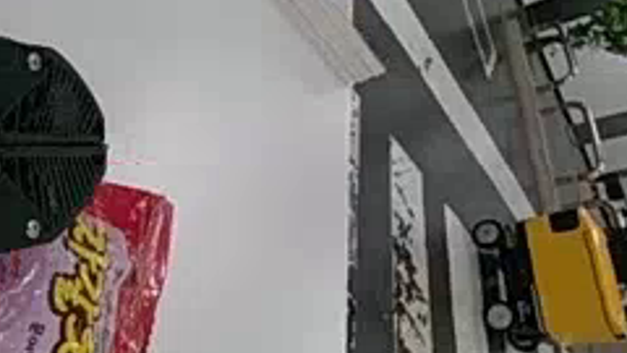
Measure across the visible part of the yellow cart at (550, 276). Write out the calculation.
True size: about 73.2 cm
Endpoints: (542, 215), (559, 342)
Size in the image = sqrt((559 - 542)^2 + (342 - 215)^2) = 128 px
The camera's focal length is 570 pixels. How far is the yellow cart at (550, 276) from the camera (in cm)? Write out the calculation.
Depth = focal length * true size / size in the image = 570 * 73.2 / 128 = 326.0 cm
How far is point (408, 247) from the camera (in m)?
2.697
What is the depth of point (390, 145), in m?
2.885
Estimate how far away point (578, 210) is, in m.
3.362
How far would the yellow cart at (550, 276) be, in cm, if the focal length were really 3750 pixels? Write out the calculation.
Depth = focal length * true size / size in the image = 3750 * 73.2 / 128 = 2144.5 cm
